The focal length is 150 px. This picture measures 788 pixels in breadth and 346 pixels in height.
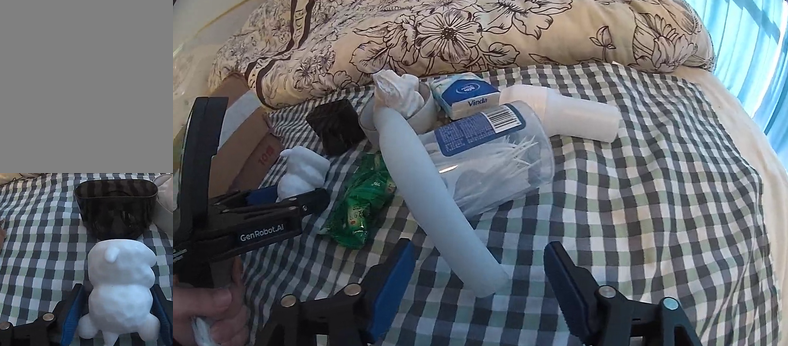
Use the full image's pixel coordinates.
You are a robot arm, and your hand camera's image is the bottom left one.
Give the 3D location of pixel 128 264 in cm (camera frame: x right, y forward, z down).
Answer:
(2.4, 8.8, 0.3)

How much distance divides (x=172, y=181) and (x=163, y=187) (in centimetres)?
1.1

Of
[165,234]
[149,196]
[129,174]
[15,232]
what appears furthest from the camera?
[129,174]

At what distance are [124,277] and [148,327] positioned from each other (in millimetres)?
35

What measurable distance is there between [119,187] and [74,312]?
0.346 ft

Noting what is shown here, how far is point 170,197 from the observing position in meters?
0.13

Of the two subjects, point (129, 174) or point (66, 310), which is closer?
point (66, 310)

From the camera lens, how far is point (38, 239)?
16.1 cm

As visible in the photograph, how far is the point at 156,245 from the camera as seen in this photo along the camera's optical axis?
137 mm

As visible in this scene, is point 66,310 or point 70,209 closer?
point 66,310

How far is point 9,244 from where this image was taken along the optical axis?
0.16m

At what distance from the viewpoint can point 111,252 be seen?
0.09 metres

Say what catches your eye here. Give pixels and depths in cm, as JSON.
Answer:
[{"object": "checked sheet", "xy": [34, 237], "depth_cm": 16.3}, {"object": "dark bin", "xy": [117, 209], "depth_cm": 12.8}]

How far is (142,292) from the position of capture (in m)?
0.09

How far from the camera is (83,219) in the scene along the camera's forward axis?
0.15 m

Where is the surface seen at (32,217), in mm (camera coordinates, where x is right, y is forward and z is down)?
(-68, 178, -49)

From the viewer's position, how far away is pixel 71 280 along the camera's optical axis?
5.28 inches

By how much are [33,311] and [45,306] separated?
12 mm
